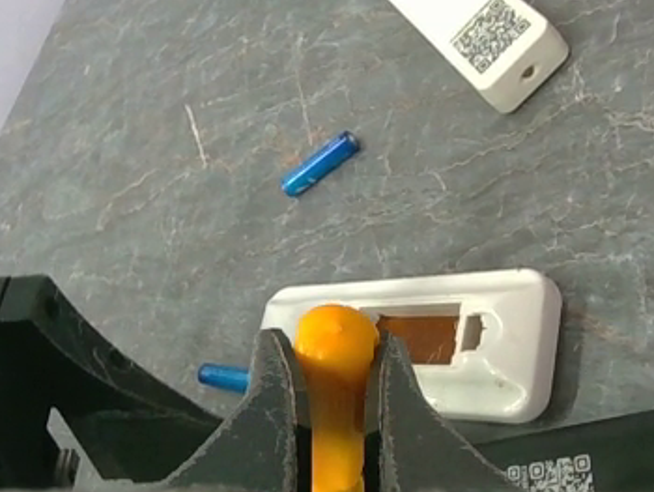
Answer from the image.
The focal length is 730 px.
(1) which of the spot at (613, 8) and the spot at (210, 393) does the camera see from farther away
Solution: Of the spot at (613, 8) and the spot at (210, 393), the one sitting further away is the spot at (210, 393).
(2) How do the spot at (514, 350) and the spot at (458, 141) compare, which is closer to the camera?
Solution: In this photo, of the spot at (514, 350) and the spot at (458, 141), the one closer to the camera is the spot at (514, 350).
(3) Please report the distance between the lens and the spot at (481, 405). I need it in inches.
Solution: Judging by eye, the spot at (481, 405) is 8.8 inches from the camera.
